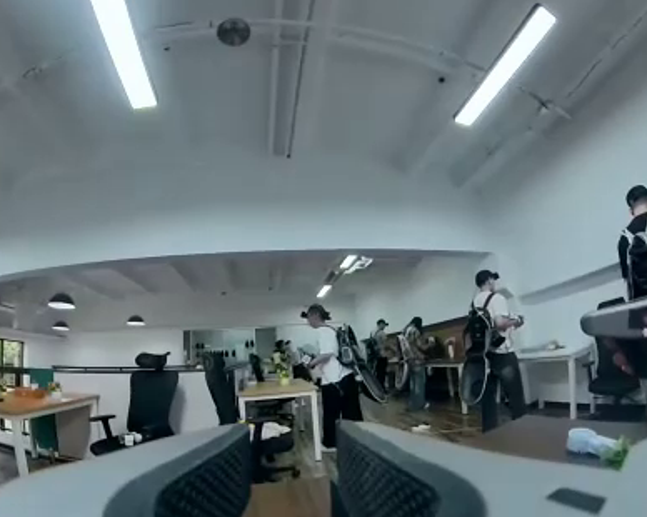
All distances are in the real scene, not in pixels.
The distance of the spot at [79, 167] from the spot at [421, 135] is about 4.3 meters.
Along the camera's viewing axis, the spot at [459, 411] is 3.1 meters out.
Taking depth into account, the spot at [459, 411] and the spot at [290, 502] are 3.8 meters apart.
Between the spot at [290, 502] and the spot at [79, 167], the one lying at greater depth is the spot at [79, 167].
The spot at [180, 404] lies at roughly 1.7 meters from the camera.
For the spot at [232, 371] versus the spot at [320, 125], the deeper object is the spot at [320, 125].
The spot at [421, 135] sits 2.9 meters from the camera.
